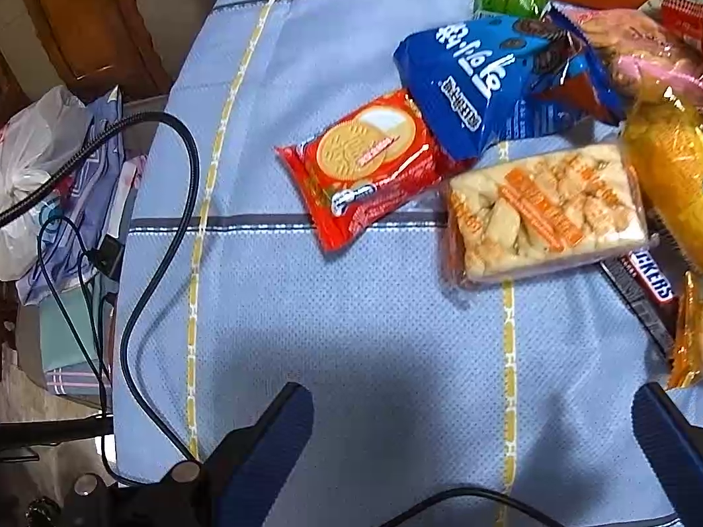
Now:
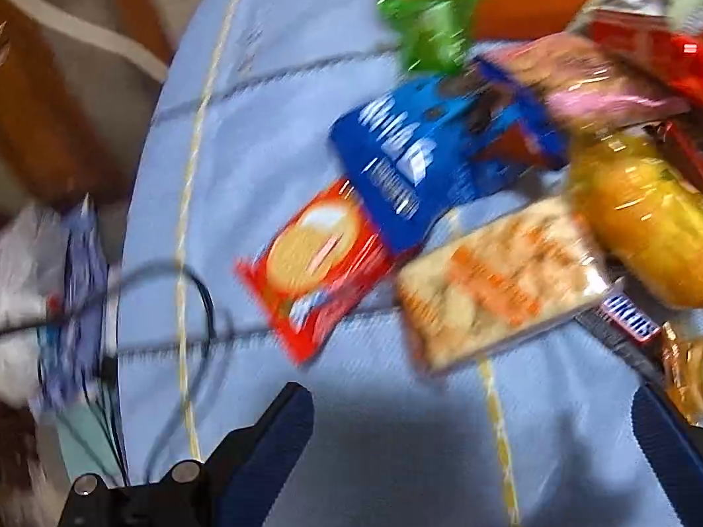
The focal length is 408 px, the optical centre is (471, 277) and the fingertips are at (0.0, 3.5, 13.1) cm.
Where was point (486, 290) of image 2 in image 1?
[533, 213]
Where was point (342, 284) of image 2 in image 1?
[389, 184]
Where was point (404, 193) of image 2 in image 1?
[470, 109]
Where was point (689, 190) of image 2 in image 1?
out of view
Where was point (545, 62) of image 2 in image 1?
[614, 30]
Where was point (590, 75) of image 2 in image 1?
[655, 50]
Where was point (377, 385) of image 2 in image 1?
[401, 290]
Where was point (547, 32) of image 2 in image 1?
[617, 6]
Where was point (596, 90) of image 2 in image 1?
[660, 63]
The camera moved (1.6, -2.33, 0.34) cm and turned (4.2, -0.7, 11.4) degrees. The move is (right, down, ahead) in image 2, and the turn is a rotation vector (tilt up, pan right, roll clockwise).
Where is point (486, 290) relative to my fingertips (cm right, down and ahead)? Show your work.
Same point in image 1: (533, 213)
Lens distortion: small
With the camera's turn undone = (533, 213) rotated by (-4.2, 0.7, -11.4) degrees = (527, 232)
Disparity in y = 232 − 290 = -58 px
Pixels from centre = 232 − 277 = -45 px
Depth = (focal length × move down − pixels from centre × move ahead) ÷ disparity = (408 × (-2.33) − (-45) × 0.34) ÷ (-58) = (-950.64 − (-15.3)) ÷ (-58) = -935.34 ÷ (-58) = 16.1 cm
Right of the camera = (x − centre x) × depth ÷ focal length = (486 − 471) × 16.1 ÷ 408 = 0.6 cm
Down from the camera = (y − centre y) × depth ÷ focal length = (290 − 277) × 16.1 ÷ 408 = 0.5 cm
Offset = (right, down, depth) − fingertips = (0.6, 0.5, 16.1) − (0.0, 3.5, 13.1) = (0.6, -3.0, 3.0) cm
Is that point where the fingertips would close? no
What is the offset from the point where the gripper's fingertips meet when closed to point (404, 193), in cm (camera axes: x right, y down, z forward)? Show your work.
Same point in image 1: (470, 109)
Lens distortion: too large to triangulate
Depth ≈ 16.5 cm
Right of the camera = (x − centre x) × depth ÷ focal length = (404 − 471) × 16.5 ÷ 408 = -2.7 cm
Down from the camera = (y − centre y) × depth ÷ focal length = (193 − 277) × 16.5 ÷ 408 = -3.4 cm
Offset = (right, down, depth) − fingertips = (-2.7, -3.4, 16.5) − (0.0, 3.5, 13.1) = (-2.7, -6.9, 3.4) cm
Is that point where the fingertips would close? no
